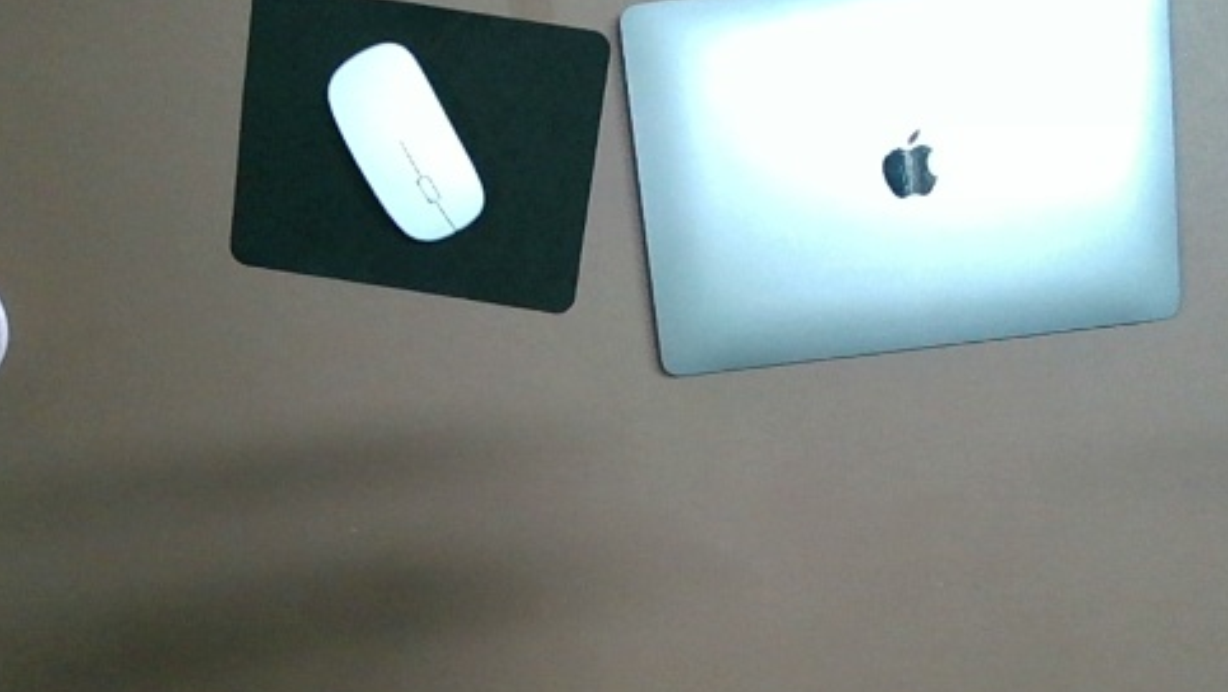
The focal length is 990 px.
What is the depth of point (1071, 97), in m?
0.55
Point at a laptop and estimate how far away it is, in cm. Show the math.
Location: (919, 156)
Endpoints: (642, 191), (1169, 128)
Apparent size = √((1169 - 642)² + (191 - 128)²) = 531 px
True size ≈ 30.0 cm
Distance from the camera = focal length · true size / apparent size = 990 · 30.0 / 531 = 55.9 cm
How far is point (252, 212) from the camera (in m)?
0.58
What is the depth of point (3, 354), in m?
0.59
